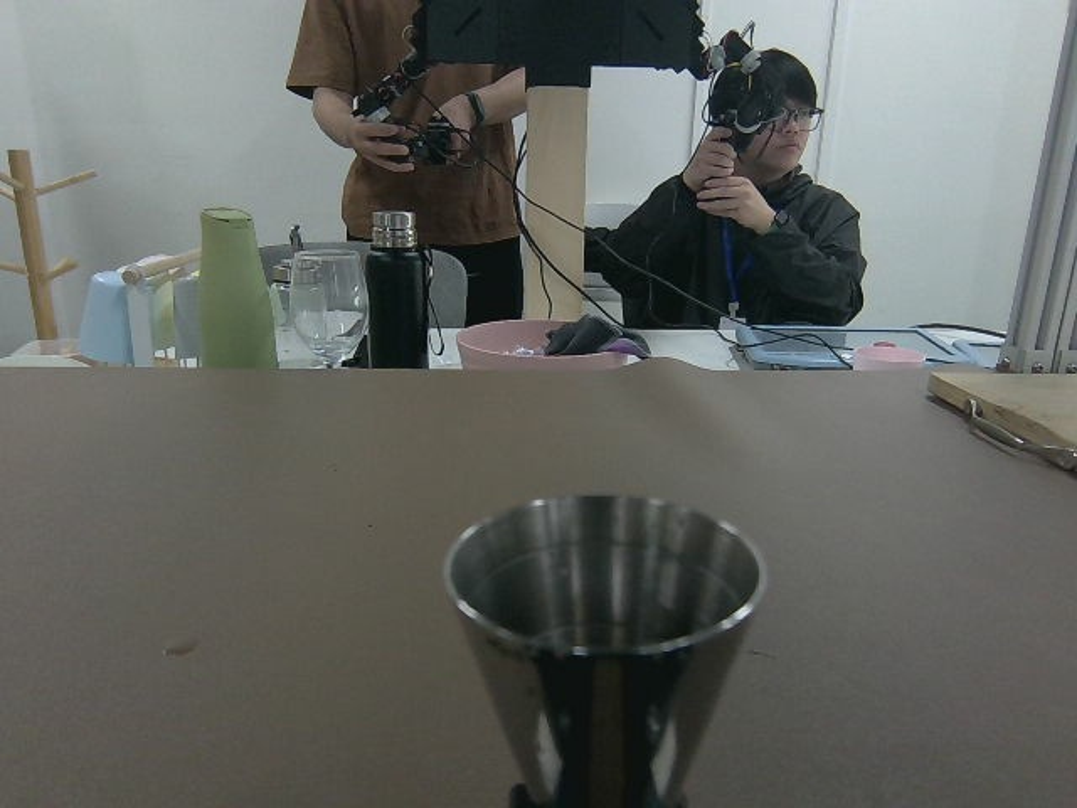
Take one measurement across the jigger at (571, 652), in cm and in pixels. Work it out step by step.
Real size ~ 4.9 cm
Edge pixels: (473, 652), (736, 652)
Apparent size = 736 - 473 = 263 px
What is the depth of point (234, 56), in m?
2.317
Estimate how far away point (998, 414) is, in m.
0.561
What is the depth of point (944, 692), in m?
0.282
